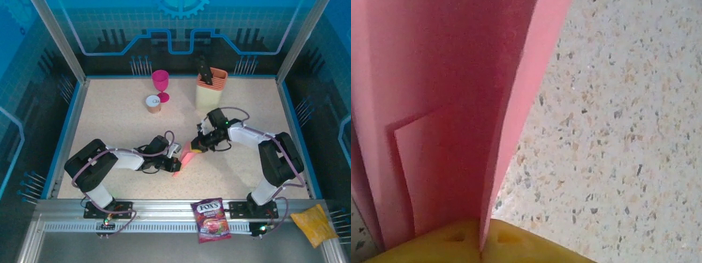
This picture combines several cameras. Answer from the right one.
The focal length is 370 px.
**In the tool frame, what's the up-or-down component of the offset to the paper plane at 456,60 from the tool axis (centimetres)? Round it. Number only. Use signs: + is down.**
-4

**How far should I advance the hand so its fingertips are level with the paper plane at 456,60 (centimetres)? Round it. Number only.**
2

